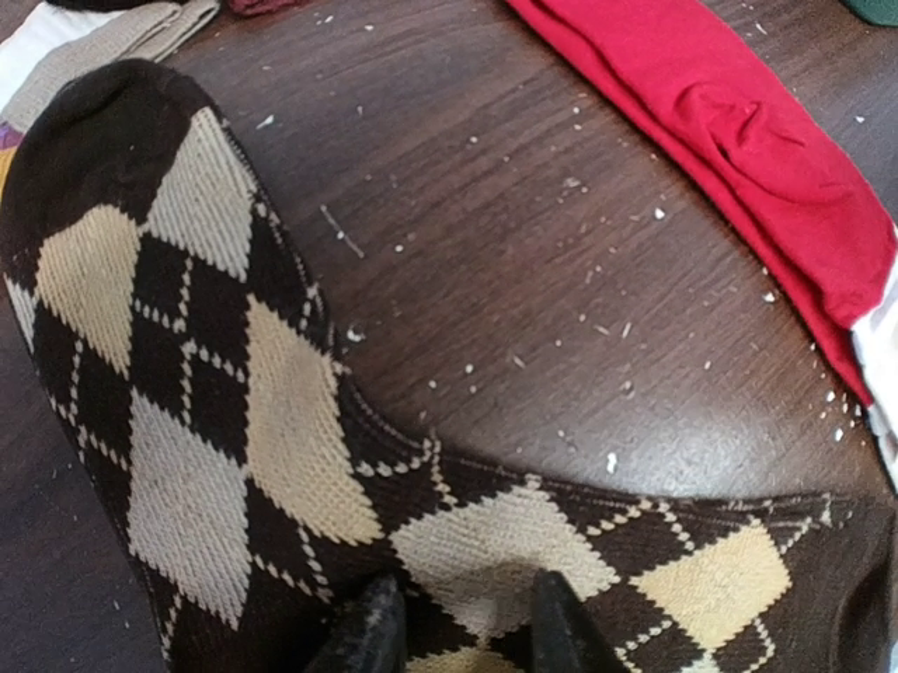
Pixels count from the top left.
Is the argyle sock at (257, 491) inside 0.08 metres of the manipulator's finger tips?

yes

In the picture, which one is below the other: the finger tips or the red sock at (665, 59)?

the finger tips

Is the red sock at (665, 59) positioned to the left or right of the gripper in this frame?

right

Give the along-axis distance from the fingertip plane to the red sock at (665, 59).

approximately 9.8 centimetres

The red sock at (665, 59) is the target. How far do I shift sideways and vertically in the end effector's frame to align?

6.7 centimetres right; 12.2 centimetres up

